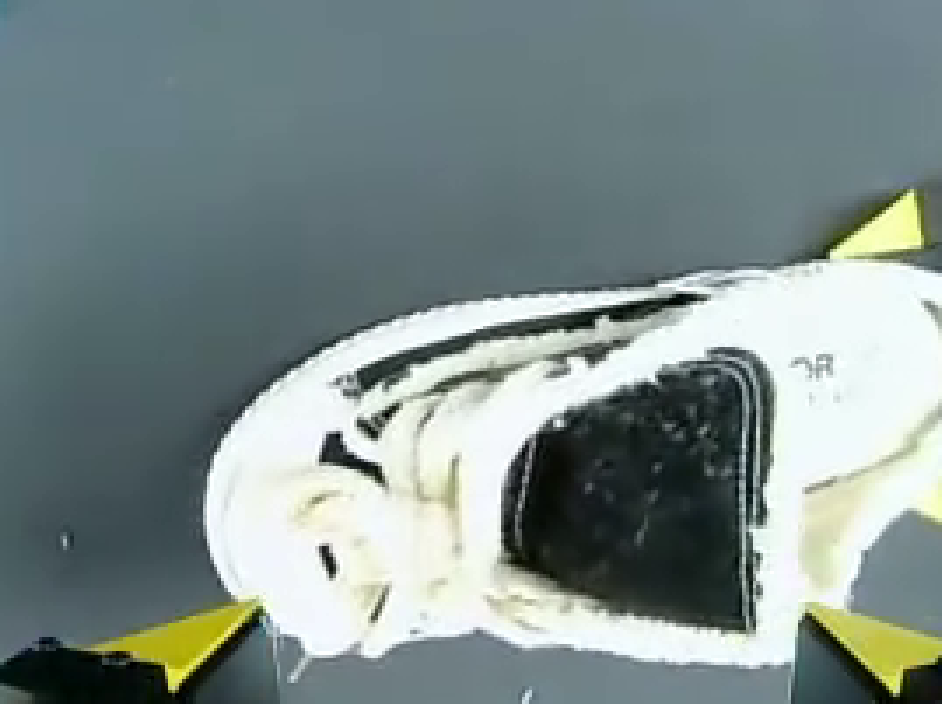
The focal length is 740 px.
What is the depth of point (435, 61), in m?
0.249
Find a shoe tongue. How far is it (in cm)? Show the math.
Pixel: (639, 495)
Edge pixels: (624, 609), (645, 383)
Span in pixels = sqrt((645 - 624)**2 + (609 - 383)**2) = 227 px
True span ~ 5.1 cm
Depth = focal length * true span / span in pixels = 740 * 5.1 / 227 = 16.6 cm
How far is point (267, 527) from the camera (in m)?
0.205
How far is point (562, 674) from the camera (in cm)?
25.9
